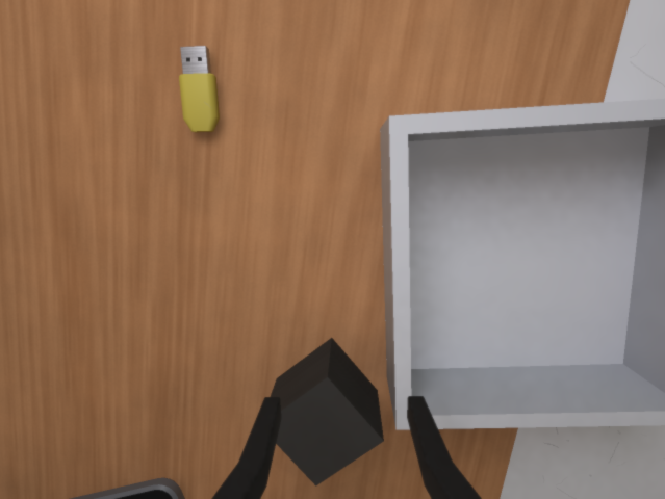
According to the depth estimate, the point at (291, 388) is 18 cm from the camera.
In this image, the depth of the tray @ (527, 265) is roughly 19 cm.
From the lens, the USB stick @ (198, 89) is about 17 cm away.
